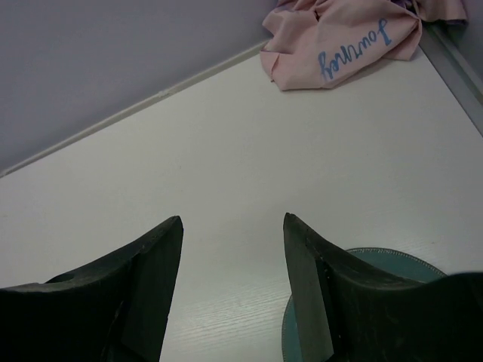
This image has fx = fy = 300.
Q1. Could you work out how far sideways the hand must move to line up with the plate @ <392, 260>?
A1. right by 18.5 cm

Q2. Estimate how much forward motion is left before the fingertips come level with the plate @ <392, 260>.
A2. about 7.4 cm

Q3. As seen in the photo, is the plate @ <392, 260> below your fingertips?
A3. yes

